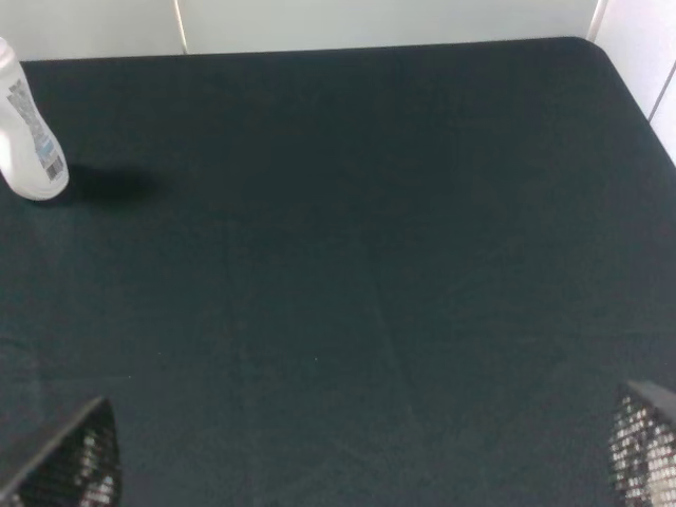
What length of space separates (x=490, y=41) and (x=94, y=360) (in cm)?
49.4

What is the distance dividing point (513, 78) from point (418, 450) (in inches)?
15.67

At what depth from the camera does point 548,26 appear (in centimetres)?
65.5

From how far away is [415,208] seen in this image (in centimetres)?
50.6

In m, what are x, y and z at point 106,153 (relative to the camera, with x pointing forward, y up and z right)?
(0.538, 0.087, -0.193)

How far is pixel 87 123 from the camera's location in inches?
22.16

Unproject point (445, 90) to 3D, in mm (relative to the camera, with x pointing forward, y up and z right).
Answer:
(607, 159, 104)

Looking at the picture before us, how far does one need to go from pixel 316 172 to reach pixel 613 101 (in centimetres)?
29.5

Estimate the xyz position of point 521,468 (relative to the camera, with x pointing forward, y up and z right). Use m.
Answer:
(0.372, -0.122, 0.108)

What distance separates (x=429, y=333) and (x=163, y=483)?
19.1 centimetres

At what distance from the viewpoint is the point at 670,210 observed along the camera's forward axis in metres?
0.51

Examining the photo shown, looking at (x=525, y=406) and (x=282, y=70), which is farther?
(x=282, y=70)

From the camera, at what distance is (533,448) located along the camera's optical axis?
14.96 inches

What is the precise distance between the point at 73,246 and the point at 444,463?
0.30m

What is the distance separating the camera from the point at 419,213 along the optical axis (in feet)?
1.65

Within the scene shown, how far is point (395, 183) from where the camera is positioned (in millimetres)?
524

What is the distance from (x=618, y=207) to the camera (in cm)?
51.1

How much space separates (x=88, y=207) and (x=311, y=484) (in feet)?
0.91

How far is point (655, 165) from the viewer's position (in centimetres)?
54.5

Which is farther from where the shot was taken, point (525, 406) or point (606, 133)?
point (606, 133)

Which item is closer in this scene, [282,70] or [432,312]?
[432,312]
